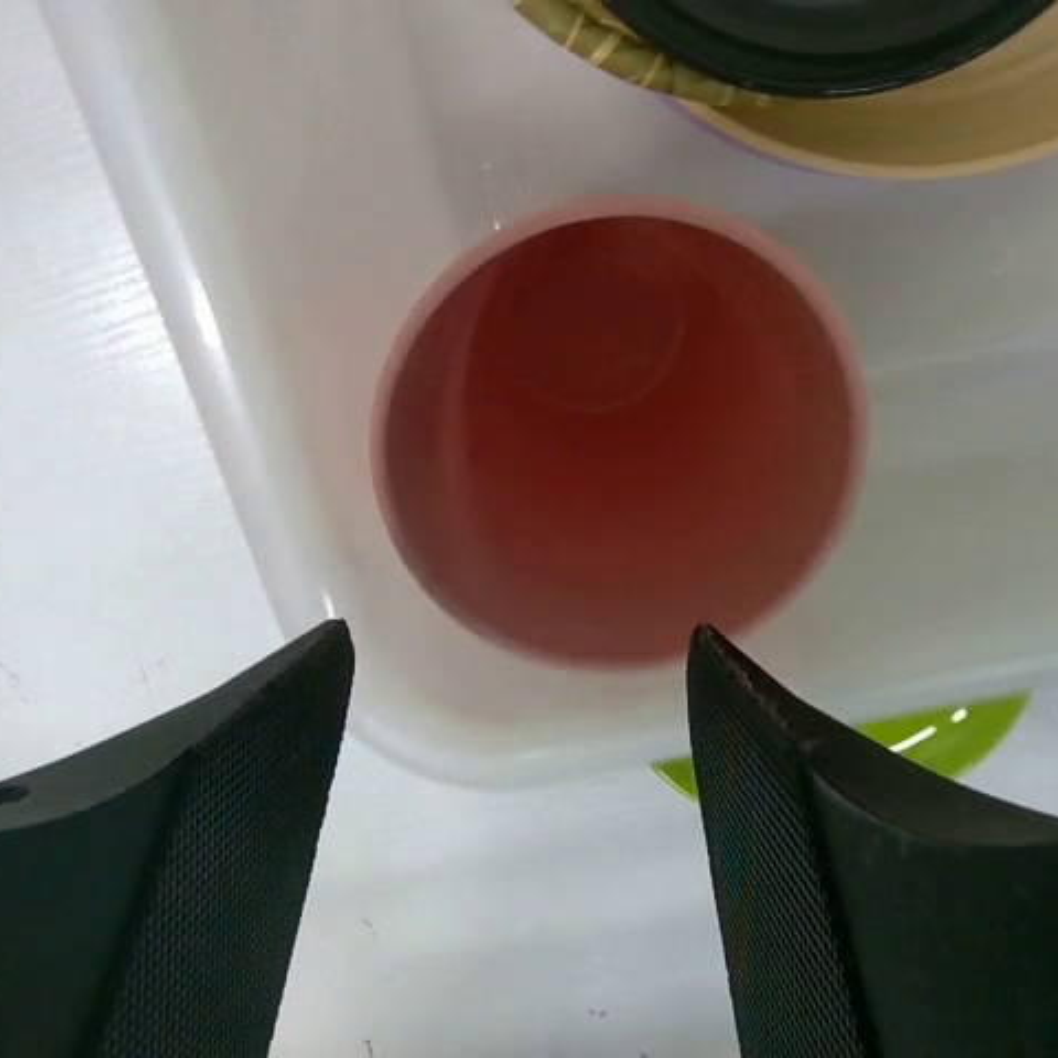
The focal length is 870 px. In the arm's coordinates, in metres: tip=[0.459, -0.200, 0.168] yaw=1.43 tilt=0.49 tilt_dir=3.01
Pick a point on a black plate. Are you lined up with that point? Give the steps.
Black plate: at (816, 49)
Spot straight below the gripper: (522, 551)
Gap right in the picture ≈ 0.066 m
Gap up in the picture ≈ 0.100 m
Picture right, in the arm's axes = (cos(yaw), sin(yaw)) = (cos(1.43), sin(1.43)) = (0.140, 0.990)
Picture up, in the arm's axes = (-sin(yaw), cos(yaw)) = (-0.990, 0.140)
Move = gap right × picture right + gap up × picture up = 0.066 × (0.140, 0.990) + 0.100 × (-0.990, 0.140) = (-0.090, 0.079) m
Goal = tip + move = (0.459, -0.200) + (-0.090, 0.079) = (0.369, -0.121) m
Distance to move = √((-0.090)² + 0.079²) = 0.120 m
Lined up (within 0.02 m)? 0.120 ≥ 0.02, so no
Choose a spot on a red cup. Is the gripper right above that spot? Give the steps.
Red cup: at (620, 428)
Spot straight below the gripper: (522, 551)
Gap right in the picture ≈ 0.026 m
Gap up in the picture ≈ 0.001 m
Picture right, in the arm's axes = (cos(yaw), sin(yaw)) = (cos(1.43), sin(1.43)) = (0.140, 0.990)
Picture up, in the arm's axes = (-sin(yaw), cos(yaw)) = (-0.990, 0.140)
Move = gap right × picture right + gap up × picture up = 0.026 × (0.140, 0.990) + 0.001 × (-0.990, 0.140) = (0.003, 0.026) m
Goal = tip + move = (0.459, -0.200) + (0.003, 0.026) = (0.462, -0.174) m
Distance to move = √(0.003² + 0.026²) = 0.026 m
Lined up (within 0.02 m)? 0.026 ≥ 0.02, so no
